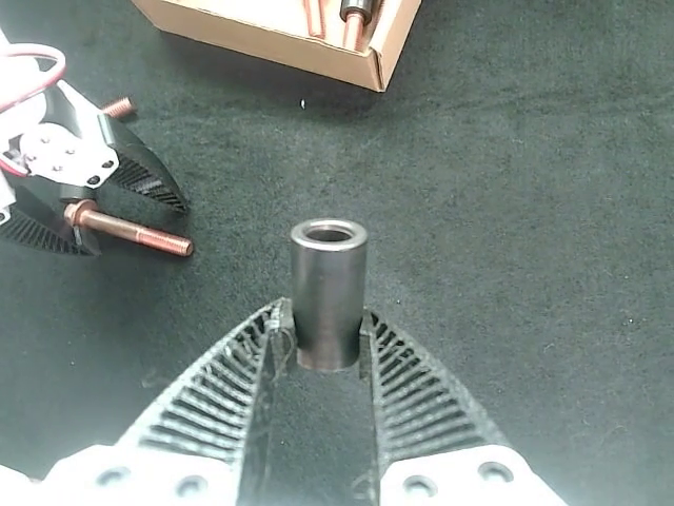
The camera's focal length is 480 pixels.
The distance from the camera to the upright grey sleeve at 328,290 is 11.7 cm.
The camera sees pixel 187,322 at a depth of 26.8 cm.
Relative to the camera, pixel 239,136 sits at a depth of 28.4 cm.
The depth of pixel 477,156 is 25.0 cm.
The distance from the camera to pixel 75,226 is 26.6 cm.
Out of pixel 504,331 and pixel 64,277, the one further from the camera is pixel 64,277.
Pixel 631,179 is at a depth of 23.1 cm.
